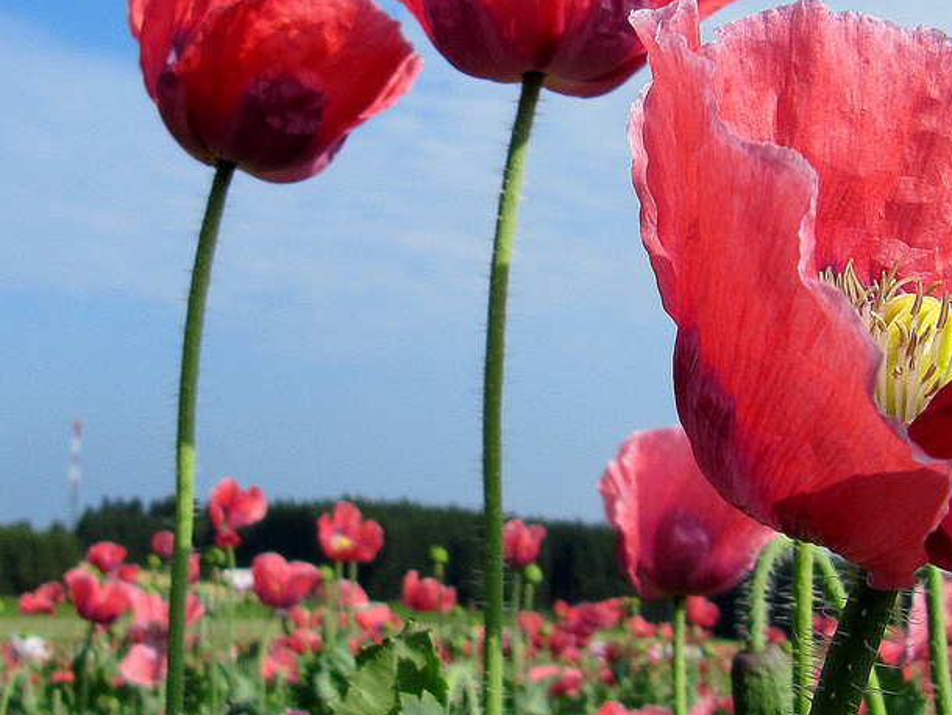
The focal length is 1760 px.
Query: Depth reading at the crinkled petal located at (x=768, y=330)?
A. 109 mm
B. 52 mm
C. 226 mm
D. 469 mm
Result: C
Query: Depth reading at the spot at (x=262, y=135)?
A. 362 mm
B. 528 mm
C. 768 mm
Result: B
Query: Depth reading at the spot at (x=818, y=116)?
A. 287 mm
B. 1235 mm
C. 595 mm
Result: A
